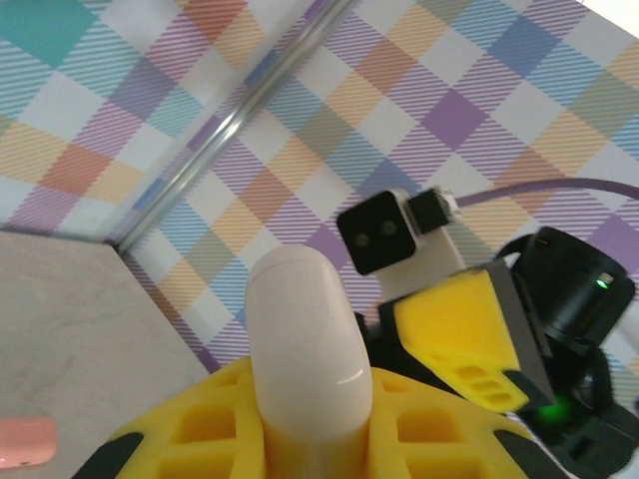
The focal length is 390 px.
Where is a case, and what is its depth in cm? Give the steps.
Position in the image: (305, 339)
Endpoints: (252, 371), (367, 356)
Apparent span = sqrt((367 - 252)^2 + (371 - 356)^2) = 116 px
Real span ≈ 2.0 cm
Distance from the camera = focal length * real span / apparent span = 390 * 2.0 / 116 = 6.7 cm
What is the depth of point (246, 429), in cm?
6.2
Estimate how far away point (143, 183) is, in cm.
79.3
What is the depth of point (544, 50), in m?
0.701
